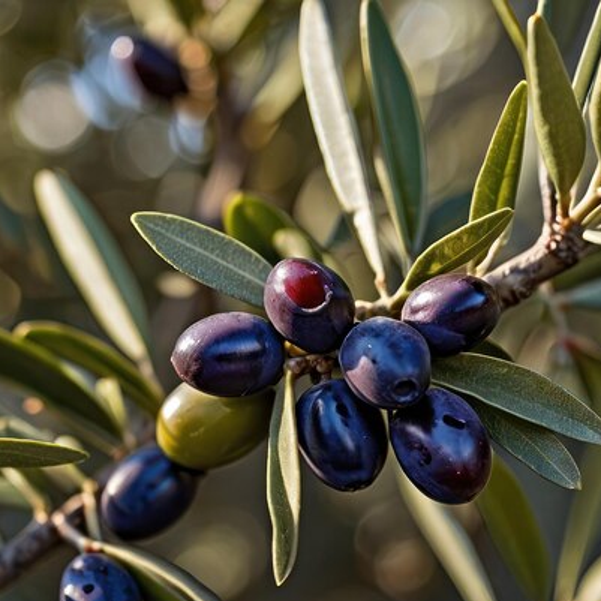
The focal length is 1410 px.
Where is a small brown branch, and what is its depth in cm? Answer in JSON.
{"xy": [538, 263], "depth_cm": 24.4}
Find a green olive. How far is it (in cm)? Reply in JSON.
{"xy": [212, 426], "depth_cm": 24.9}
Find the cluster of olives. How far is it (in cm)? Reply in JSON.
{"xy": [337, 405], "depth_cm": 23.0}
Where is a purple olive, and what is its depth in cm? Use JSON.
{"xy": [442, 447], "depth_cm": 22.3}
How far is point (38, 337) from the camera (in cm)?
27.7
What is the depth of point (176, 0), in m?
0.378
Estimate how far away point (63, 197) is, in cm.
31.8
